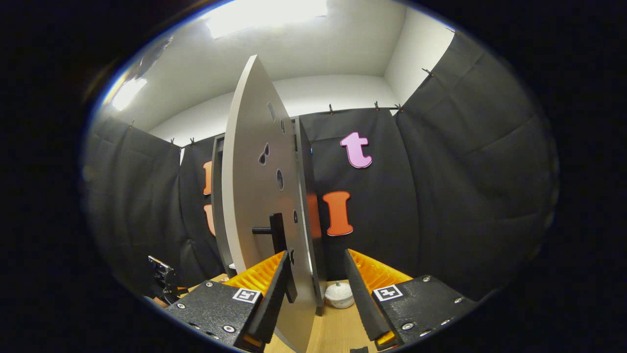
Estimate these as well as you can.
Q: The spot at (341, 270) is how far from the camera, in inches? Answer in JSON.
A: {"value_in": 32.1}
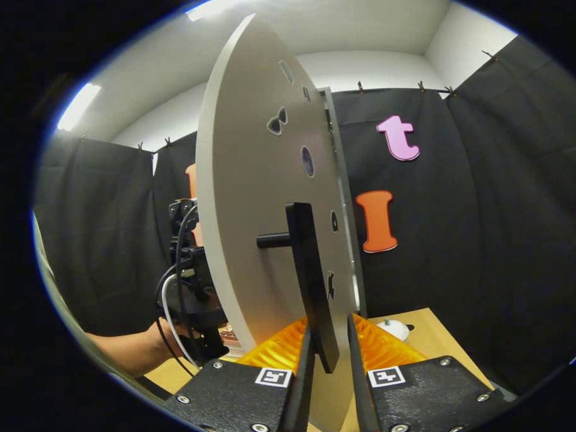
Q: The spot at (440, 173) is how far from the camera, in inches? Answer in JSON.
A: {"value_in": 27.7}
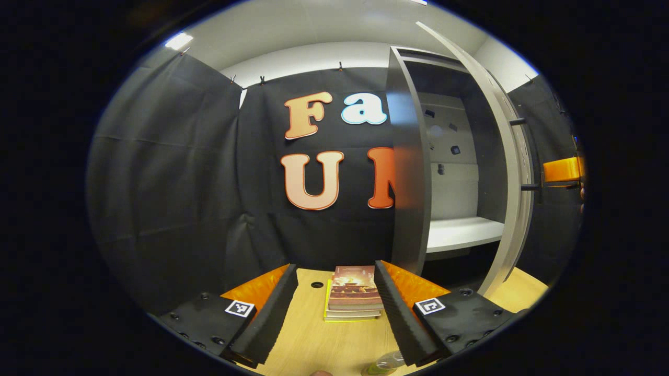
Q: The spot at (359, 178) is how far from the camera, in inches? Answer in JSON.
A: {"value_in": 30.1}
